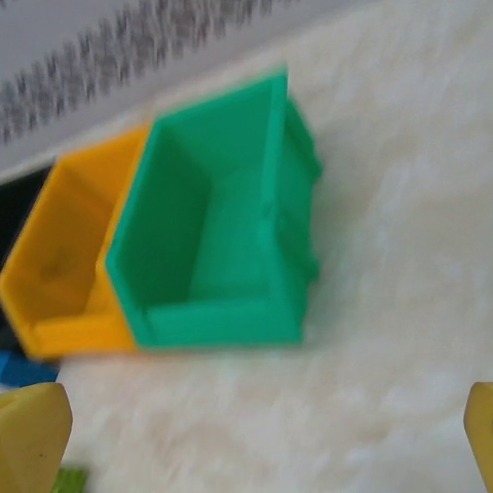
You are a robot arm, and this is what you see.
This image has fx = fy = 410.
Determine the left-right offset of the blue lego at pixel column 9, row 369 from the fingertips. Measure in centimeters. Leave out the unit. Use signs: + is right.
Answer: -20.4
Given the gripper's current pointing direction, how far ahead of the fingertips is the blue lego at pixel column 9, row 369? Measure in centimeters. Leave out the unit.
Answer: 17.7
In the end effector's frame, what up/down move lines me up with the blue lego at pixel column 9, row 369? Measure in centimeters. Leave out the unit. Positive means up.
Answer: -15.0
